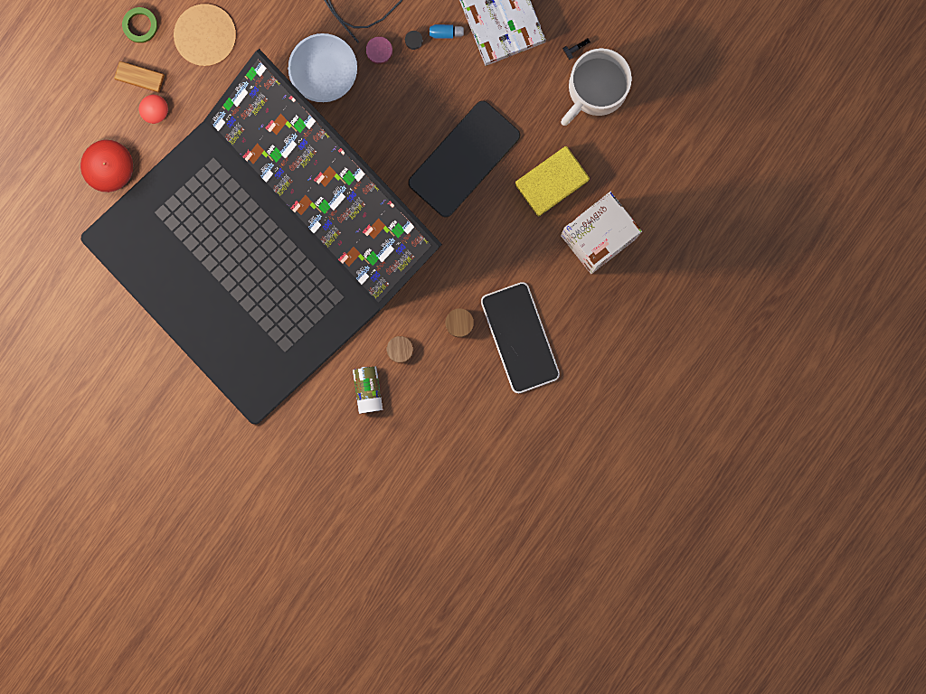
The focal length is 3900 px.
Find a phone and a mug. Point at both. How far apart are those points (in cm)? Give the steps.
Phone: pixel (520, 337), depth ≈ 535.4 cm
Mug: pixel (598, 83), depth ≈ 536.8 cm
Offset in the image plane ≈ 36.6 cm
Depth offset = 536.8 − 535.4 = 1.4 cm
Total distance = √(offset in the image plane² + depth offset²) = √(36.6² + 1.4²) = 36.6 cm
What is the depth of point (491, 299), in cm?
535.6
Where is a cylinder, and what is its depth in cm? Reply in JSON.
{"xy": [379, 50], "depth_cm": 535.1}
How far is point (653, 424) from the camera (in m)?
5.36
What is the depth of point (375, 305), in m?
5.35
